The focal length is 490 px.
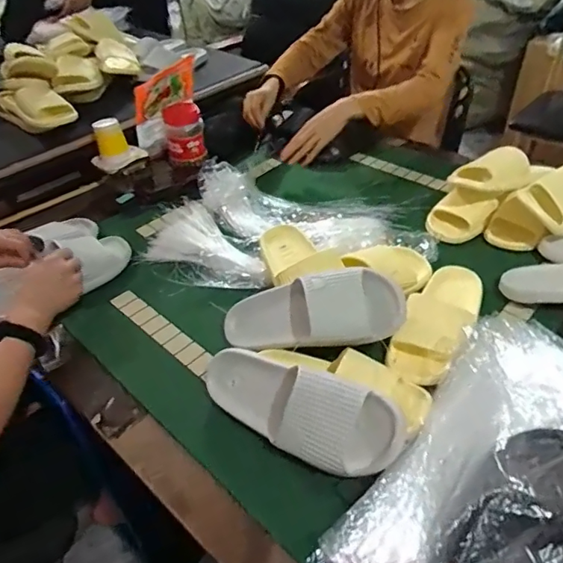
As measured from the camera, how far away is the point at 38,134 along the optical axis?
42.38 inches

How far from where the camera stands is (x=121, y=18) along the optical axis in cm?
156.8

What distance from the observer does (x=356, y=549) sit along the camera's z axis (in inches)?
19.04

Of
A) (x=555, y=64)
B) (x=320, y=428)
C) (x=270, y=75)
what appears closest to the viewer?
(x=320, y=428)

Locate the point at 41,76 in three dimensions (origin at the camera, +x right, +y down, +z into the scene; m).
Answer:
(-0.522, -0.446, 1.072)

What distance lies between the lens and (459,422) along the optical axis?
55.7 centimetres

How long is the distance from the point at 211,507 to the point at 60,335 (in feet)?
1.321

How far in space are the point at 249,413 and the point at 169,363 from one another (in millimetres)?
158

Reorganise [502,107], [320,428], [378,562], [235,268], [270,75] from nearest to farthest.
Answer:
1. [378,562]
2. [320,428]
3. [235,268]
4. [270,75]
5. [502,107]

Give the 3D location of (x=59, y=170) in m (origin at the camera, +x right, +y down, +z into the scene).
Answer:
(-0.474, -0.237, 1.052)

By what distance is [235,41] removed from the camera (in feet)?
6.312

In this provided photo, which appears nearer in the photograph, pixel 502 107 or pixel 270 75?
pixel 270 75

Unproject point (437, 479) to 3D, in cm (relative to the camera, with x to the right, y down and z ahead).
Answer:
(16.6, 21.1, 52.4)

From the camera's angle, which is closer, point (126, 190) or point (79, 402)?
point (79, 402)

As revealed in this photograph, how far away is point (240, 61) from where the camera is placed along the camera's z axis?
131.8 cm

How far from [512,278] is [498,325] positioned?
0.175 meters

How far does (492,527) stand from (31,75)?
1167 millimetres

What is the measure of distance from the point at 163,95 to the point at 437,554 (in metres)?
0.977

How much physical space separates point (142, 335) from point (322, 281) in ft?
0.983

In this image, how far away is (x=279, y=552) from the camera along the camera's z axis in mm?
532

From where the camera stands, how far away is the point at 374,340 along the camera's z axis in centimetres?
65.1

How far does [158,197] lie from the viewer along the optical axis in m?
1.054

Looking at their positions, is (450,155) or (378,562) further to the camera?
(450,155)
